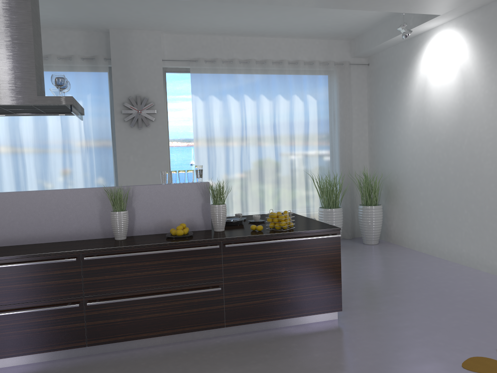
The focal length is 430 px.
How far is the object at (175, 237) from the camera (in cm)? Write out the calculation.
Opposite edges: (165, 236), (192, 234)
Real size ≈ 23.7 cm
Size in pixels = sqrt((192 - 165)^2 + (236 - 234)^2) = 27 px
Depth = focal length * real size / size in pixels = 430 * 23.7 / 27 = 377.4 cm
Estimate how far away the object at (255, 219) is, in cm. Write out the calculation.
Opposite edges: (248, 220), (265, 220)
Real size ≈ 18.0 cm
Size in pixels = 265 - 248 = 17 px
Depth = focal length * real size / size in pixels = 430 * 18.0 / 17 = 455.3 cm
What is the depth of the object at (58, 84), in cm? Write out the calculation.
Opposite edges: (51, 76), (62, 95)
Real size ≈ 20.2 cm
Size in pixels = sqrt((62 - 51)^2 + (95 - 76)^2) = 22 px
Depth = focal length * real size / size in pixels = 430 * 20.2 / 22 = 394.8 cm
